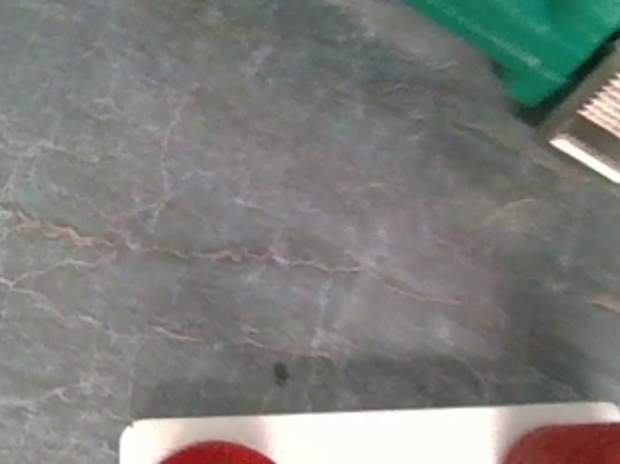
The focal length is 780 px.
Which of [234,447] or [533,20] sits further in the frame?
[533,20]

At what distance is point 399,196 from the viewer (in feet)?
0.685

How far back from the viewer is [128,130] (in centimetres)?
20.4

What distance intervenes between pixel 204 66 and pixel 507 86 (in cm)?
8.1

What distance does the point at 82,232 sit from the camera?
0.642ft

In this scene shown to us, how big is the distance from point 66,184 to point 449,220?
10.0 centimetres

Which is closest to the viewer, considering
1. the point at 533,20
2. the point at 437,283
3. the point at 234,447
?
the point at 234,447

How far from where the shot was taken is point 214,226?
20.0 cm

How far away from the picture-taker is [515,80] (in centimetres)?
20.6

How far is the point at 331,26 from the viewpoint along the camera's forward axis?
21.9cm

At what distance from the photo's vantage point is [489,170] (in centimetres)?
21.4

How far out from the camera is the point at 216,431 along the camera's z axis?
0.174m

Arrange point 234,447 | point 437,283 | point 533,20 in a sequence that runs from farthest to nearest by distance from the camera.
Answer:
point 437,283 > point 533,20 > point 234,447

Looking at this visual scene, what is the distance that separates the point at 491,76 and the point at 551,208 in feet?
0.133

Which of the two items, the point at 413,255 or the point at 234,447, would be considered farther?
the point at 413,255

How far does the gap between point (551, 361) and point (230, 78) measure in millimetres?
113

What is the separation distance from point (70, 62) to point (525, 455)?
150mm

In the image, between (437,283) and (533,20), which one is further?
(437,283)

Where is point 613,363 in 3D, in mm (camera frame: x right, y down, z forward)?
(81, 35, 205)

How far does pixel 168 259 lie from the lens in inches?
7.74

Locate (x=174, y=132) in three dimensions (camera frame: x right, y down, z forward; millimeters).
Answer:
(-35, -26, 205)

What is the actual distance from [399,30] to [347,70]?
20 millimetres

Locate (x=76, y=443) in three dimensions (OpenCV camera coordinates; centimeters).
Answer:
(-5.6, 5.1, 18.2)
